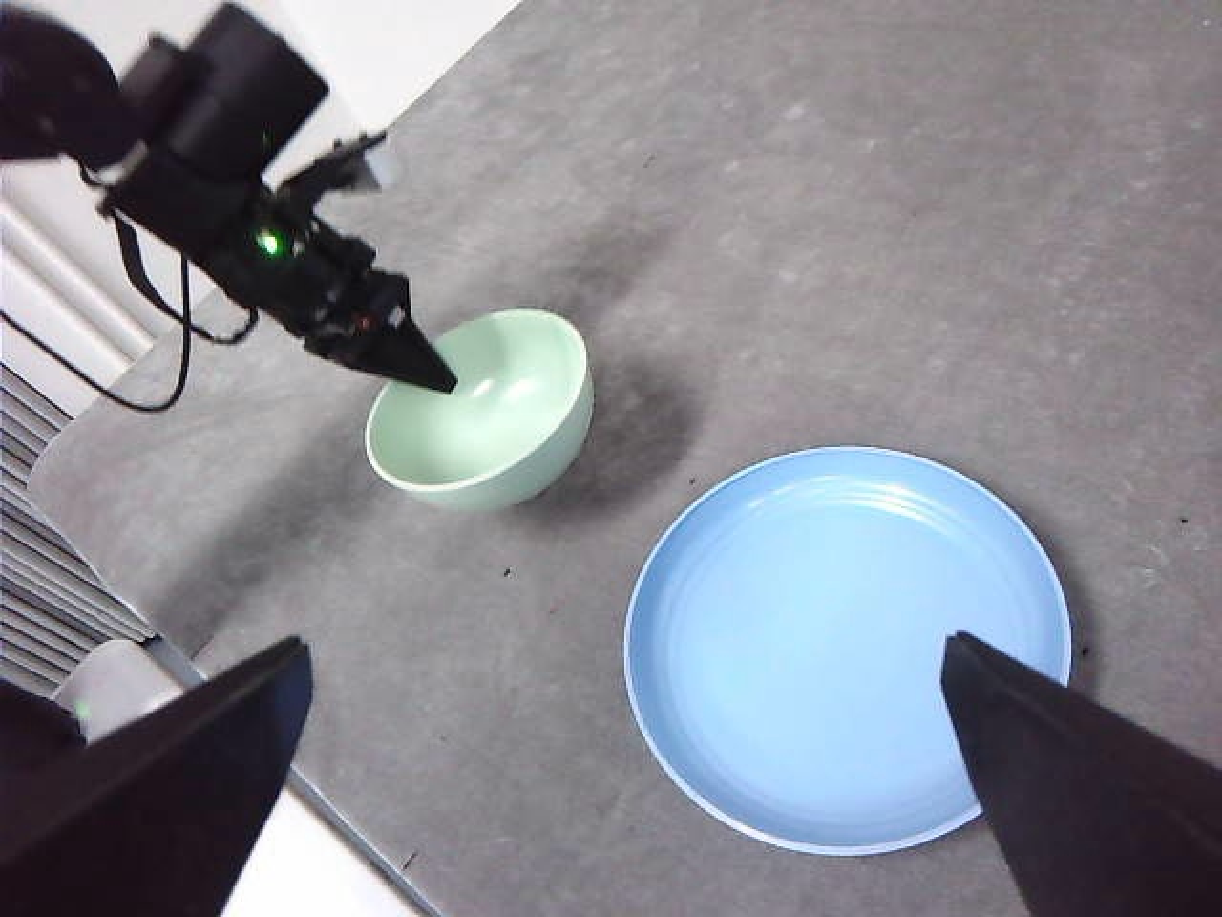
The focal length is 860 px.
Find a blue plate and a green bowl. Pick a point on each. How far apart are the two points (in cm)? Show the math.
Blue plate: at (799, 600), depth: about 42.9 cm
Green bowl: at (478, 447), depth: about 53.7 cm
Gap across the image: about 19.4 cm
Depth gap = 53.7 - 42.9 = 10.8 cm
Straight-line distance = sqrt(gap across the image^2 + depth gap^2) = sqrt(19.4^2 + 10.8^2) = 22.2 cm
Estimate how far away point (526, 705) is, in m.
0.449
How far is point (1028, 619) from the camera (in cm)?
38.3
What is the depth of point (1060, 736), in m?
0.093
